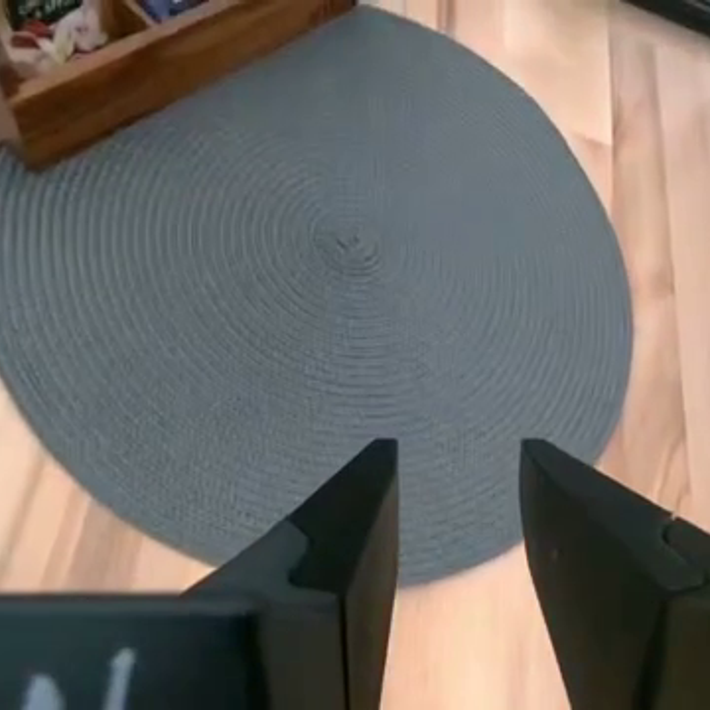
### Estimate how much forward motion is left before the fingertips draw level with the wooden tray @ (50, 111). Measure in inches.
8.6

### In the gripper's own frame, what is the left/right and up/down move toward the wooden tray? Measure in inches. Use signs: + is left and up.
[+6.9, +2.5]

